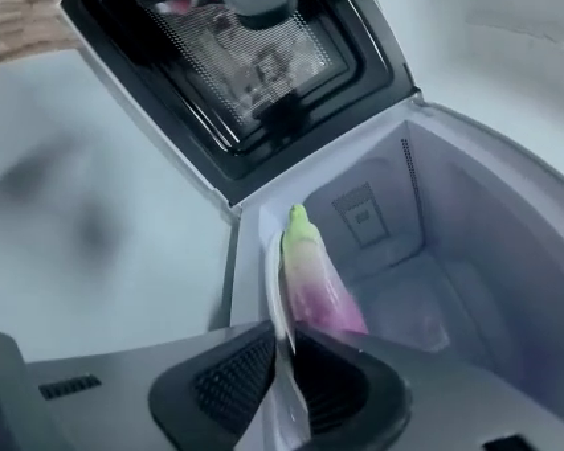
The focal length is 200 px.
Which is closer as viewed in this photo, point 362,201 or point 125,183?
point 125,183

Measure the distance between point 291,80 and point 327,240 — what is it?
224 mm

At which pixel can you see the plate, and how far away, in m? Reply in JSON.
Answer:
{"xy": [273, 286], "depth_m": 0.123}

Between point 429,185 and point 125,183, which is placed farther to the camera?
point 429,185

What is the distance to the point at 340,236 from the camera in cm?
30.9

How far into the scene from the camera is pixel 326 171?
0.665 feet

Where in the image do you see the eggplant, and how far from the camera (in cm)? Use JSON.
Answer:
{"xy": [313, 278], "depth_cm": 12.3}

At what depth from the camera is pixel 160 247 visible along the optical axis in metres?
0.15

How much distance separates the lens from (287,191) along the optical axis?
0.22 m

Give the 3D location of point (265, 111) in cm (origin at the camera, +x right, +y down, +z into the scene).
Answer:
(-1.7, -11.4, 18.4)

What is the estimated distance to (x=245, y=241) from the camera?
0.657ft

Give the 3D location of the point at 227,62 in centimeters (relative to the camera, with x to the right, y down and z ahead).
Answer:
(-5.4, -15.5, 15.7)

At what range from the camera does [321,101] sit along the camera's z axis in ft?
0.56

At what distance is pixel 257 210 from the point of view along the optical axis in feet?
0.72

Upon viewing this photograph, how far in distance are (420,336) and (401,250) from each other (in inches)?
5.94

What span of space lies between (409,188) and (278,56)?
20.8 cm

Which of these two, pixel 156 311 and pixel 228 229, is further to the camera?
pixel 228 229

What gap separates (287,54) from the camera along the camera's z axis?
0.498 ft

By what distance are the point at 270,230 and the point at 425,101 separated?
207mm
